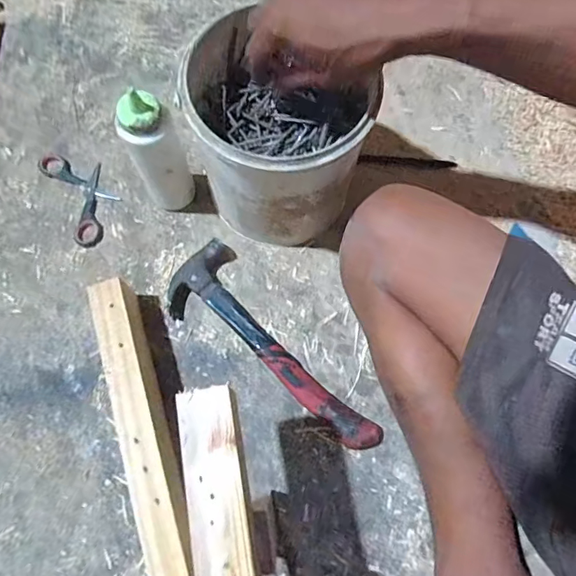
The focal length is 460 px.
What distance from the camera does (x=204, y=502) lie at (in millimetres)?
291

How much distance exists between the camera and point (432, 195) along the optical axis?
1.516 ft

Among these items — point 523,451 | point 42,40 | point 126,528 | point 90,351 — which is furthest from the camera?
point 42,40

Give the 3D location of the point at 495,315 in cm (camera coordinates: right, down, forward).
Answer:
(18.8, 2.5, 41.4)

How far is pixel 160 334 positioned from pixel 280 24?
1.118ft

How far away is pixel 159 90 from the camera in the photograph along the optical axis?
0.63m

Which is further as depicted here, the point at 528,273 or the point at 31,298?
the point at 31,298

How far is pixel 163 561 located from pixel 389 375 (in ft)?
0.84

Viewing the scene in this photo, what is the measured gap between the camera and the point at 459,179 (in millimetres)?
590

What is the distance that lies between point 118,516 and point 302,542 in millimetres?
188

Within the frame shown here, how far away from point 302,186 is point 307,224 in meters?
0.09

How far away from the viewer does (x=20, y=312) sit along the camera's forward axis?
20.78 inches

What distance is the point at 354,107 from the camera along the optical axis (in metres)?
0.45

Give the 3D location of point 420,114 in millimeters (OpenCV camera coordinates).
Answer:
(179, -235, 617)

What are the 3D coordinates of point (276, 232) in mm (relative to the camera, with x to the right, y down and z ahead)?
(-13, -64, 523)

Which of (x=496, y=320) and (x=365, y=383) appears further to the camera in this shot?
(x=365, y=383)

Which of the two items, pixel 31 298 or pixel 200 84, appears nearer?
pixel 200 84

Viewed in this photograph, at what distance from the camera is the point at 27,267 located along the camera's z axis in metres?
0.54

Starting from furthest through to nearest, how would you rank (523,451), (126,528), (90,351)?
1. (90,351)
2. (126,528)
3. (523,451)

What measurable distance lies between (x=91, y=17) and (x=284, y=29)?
466 millimetres

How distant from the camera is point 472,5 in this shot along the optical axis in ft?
0.98

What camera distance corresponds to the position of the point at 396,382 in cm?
43.3

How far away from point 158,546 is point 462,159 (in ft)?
1.85
